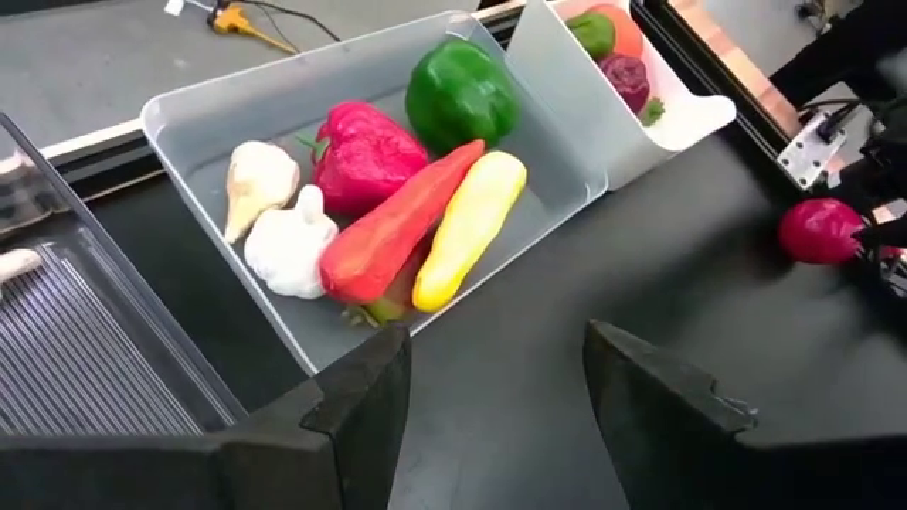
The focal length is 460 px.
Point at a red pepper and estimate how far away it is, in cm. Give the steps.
Location: (363, 153)
Edge pixels: (326, 121), (389, 196)
Apparent span = √((389 − 326)² + (196 − 121)²) = 98 px
True span ≈ 6.4 cm
Distance = focal length × true span / apparent span = 460 × 6.4 / 98 = 30.0 cm
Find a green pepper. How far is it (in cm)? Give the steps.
Location: (458, 92)
Edge pixels: (419, 61), (499, 141)
Apparent span = √((499 − 419)² + (141 − 61)²) = 113 px
True span ≈ 8.2 cm
Distance = focal length × true span / apparent span = 460 × 8.2 / 113 = 33.4 cm
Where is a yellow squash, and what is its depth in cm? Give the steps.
Location: (468, 227)
Edge pixels: (442, 219), (489, 246)
Apparent span = √((489 − 442)² + (246 − 219)²) = 54 px
True span ≈ 3.4 cm
Distance = focal length × true span / apparent span = 460 × 3.4 / 54 = 29.0 cm
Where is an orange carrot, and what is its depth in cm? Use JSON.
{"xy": [404, 220], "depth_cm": 27.4}
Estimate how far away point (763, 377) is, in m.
0.416
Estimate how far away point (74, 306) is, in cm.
25.1
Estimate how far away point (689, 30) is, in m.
0.594
